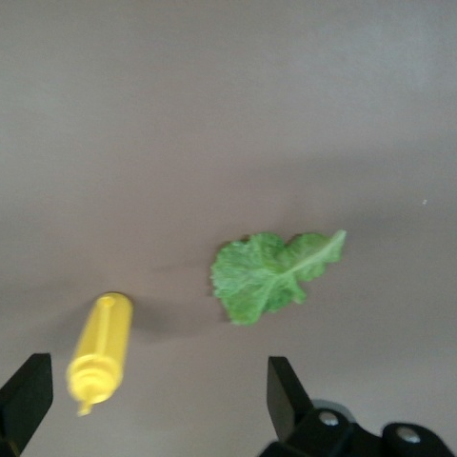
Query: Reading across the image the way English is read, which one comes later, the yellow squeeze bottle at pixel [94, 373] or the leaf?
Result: the leaf
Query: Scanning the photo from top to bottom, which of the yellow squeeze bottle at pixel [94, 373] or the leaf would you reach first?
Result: the leaf
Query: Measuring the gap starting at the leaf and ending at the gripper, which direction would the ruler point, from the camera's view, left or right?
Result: left
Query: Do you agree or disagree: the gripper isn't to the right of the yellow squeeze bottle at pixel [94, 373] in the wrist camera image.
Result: disagree
